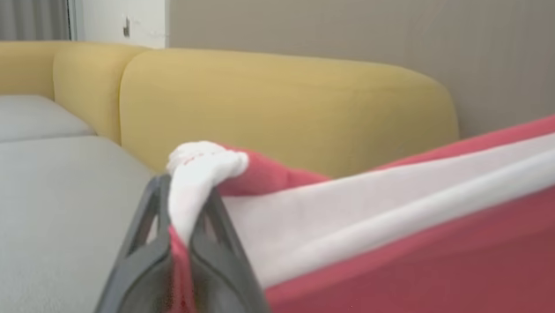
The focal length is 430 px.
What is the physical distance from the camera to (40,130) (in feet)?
5.119

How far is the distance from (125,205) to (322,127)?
1.467 ft

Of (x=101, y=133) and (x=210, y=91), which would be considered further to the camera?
(x=101, y=133)

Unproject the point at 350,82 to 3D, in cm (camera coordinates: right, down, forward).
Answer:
(11.7, -12.5, 76.5)

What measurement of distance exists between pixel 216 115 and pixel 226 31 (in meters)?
0.602

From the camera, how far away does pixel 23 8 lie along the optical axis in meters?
3.064

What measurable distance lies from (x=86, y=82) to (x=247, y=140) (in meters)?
1.263

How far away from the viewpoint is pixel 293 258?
10.2 cm

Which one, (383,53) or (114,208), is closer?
(114,208)

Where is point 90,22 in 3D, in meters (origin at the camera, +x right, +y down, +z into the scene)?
(-1.277, -0.935, 2.772)

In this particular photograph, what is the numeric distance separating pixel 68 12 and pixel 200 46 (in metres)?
2.276

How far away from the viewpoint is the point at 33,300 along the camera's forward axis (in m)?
0.572

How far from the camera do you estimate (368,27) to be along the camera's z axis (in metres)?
1.049

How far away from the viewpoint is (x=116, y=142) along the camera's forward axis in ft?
5.324

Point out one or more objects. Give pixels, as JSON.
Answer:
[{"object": "cloth", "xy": [496, 291]}]

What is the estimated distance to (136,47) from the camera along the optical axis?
1.711 metres

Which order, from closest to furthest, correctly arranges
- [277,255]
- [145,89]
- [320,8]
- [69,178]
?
[277,255], [69,178], [320,8], [145,89]

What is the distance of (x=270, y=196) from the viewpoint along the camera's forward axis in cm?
10.3
